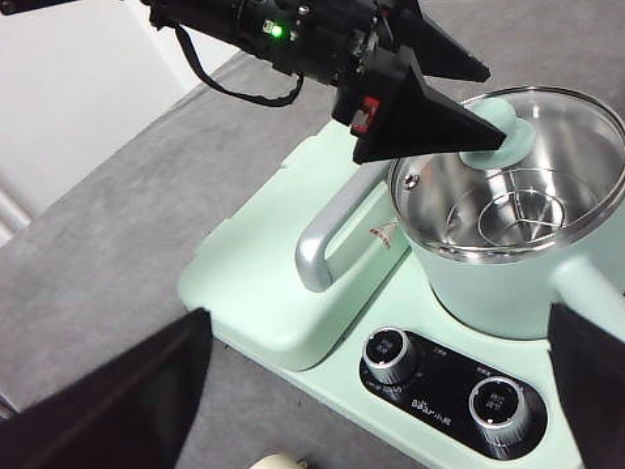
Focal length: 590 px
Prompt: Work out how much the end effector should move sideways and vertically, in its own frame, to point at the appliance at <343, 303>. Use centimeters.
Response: left 2.7 centimeters / down 16.8 centimeters

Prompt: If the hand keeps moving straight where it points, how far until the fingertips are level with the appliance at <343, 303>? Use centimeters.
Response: roughly 26.8 centimeters

